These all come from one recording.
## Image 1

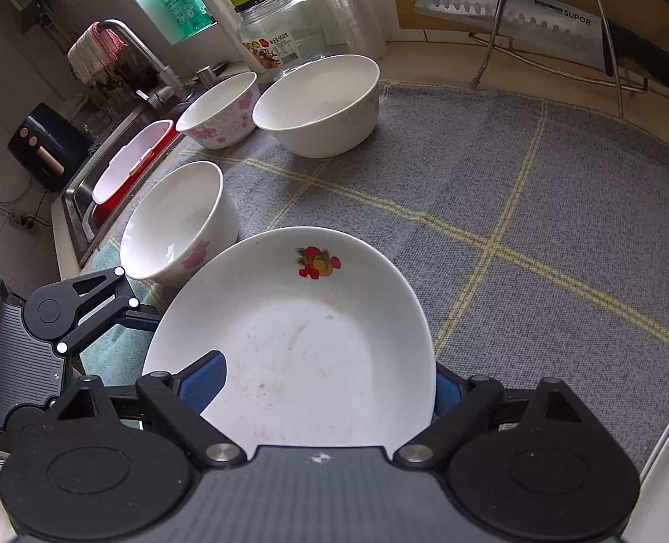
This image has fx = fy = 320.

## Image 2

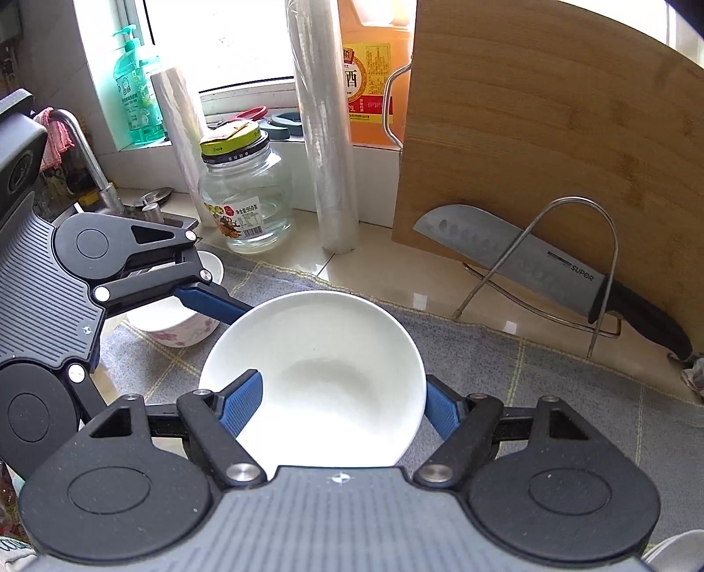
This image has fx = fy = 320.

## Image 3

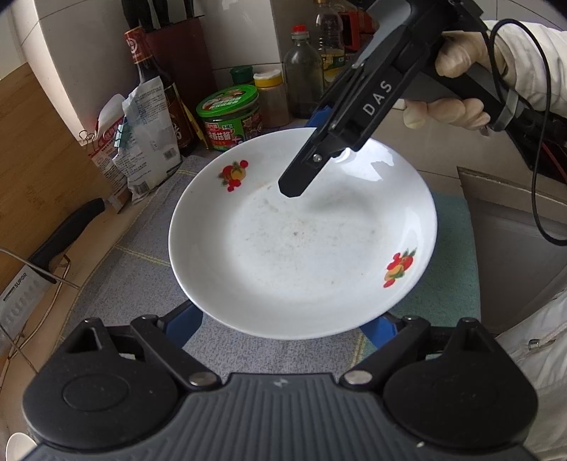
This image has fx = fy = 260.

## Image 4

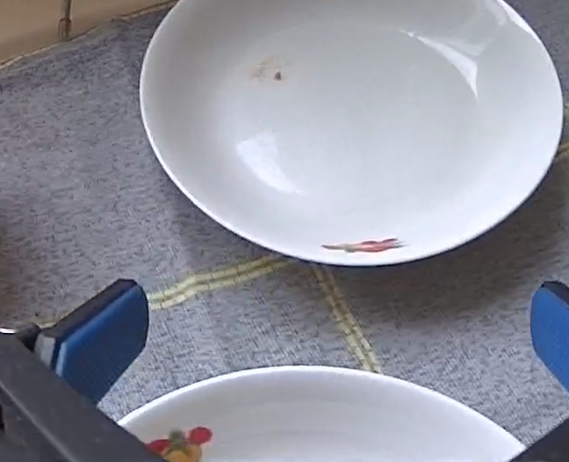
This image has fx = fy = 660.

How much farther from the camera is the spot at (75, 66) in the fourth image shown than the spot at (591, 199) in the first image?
15.3 centimeters
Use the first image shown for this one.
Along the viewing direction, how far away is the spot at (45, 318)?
15.2 centimeters
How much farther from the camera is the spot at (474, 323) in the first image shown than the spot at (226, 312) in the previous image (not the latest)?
3.0 centimeters
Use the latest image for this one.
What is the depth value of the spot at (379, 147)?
28.6 centimeters
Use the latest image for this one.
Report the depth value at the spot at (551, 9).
34.0 centimeters
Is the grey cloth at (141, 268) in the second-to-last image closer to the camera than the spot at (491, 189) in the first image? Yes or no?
No
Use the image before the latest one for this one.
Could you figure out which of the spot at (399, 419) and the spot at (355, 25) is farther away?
The spot at (355, 25)
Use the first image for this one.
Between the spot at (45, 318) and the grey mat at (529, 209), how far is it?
32.1 centimeters
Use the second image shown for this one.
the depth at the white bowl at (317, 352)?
16.7 centimeters
